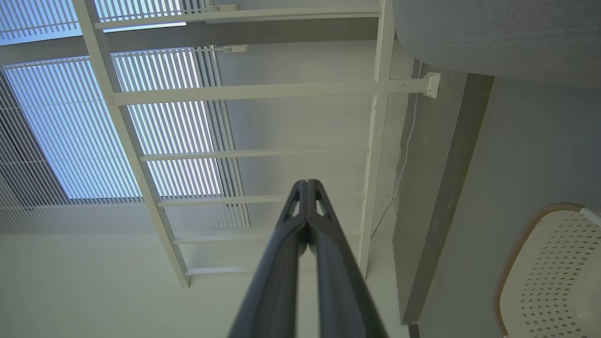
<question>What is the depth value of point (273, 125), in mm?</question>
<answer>974 mm.</answer>
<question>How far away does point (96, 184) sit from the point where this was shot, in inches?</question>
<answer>44.4 in.</answer>
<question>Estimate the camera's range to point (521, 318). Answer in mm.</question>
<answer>385 mm.</answer>
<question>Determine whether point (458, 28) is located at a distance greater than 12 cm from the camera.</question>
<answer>Yes.</answer>
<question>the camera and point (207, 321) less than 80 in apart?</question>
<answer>Yes.</answer>
